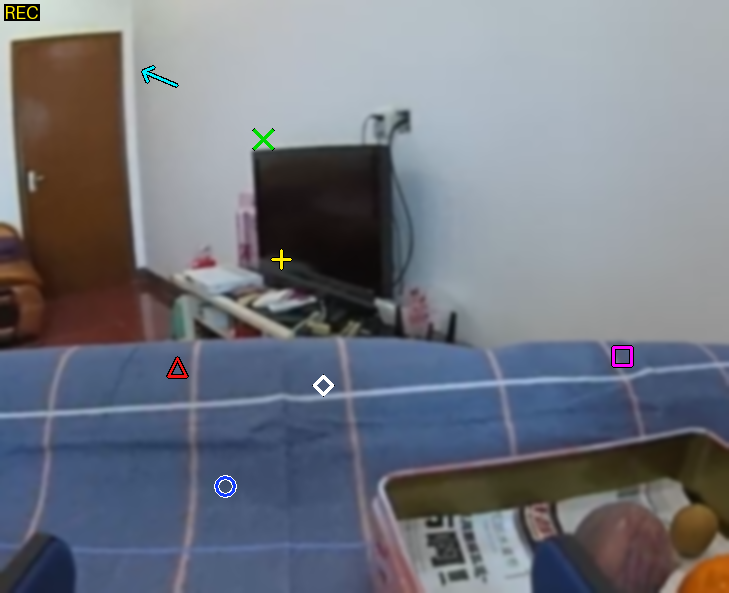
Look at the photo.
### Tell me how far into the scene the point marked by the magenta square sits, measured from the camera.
0.341 m

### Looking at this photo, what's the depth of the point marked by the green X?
2.331 m

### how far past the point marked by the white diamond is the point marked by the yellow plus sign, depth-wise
1.729 m

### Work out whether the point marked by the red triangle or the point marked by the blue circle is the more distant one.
the point marked by the red triangle

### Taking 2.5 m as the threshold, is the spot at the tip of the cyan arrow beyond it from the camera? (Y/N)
Y

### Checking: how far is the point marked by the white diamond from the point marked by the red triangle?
0.088 m

